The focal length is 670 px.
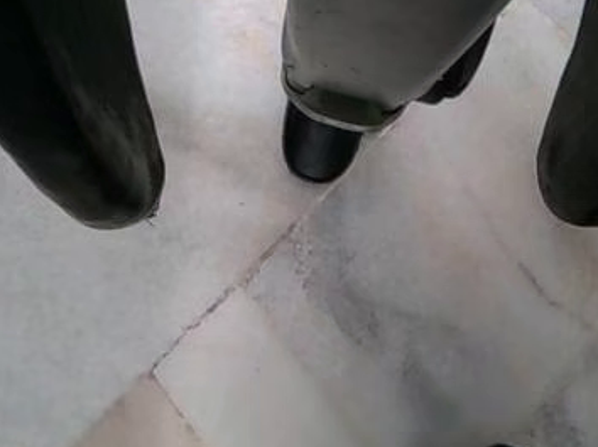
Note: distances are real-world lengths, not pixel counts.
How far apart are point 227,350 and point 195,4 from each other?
1.015ft

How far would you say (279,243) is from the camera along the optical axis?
0.600 meters

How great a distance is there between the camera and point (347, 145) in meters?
0.562

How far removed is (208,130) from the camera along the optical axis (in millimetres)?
609

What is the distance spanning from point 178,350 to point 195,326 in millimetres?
25

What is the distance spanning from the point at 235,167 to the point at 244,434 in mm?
234

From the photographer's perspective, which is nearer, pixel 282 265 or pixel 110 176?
pixel 110 176

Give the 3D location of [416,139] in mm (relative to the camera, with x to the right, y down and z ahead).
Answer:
(106, -76, 610)

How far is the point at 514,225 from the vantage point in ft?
1.977

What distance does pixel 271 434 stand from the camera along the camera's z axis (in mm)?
585

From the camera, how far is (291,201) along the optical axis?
0.604 metres

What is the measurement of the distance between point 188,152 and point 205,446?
10.14 inches

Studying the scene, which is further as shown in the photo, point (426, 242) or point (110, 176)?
point (426, 242)

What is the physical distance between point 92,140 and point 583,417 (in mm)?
608

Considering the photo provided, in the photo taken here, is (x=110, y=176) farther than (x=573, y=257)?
No

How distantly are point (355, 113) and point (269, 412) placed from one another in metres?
0.310

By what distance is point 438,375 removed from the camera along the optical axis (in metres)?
0.589

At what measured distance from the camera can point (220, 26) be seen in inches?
24.29

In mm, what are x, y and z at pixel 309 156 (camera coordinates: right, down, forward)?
(9, -56, 572)

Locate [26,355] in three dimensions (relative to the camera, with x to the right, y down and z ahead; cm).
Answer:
(-23.5, 11.4, 59.0)

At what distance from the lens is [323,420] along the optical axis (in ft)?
1.922
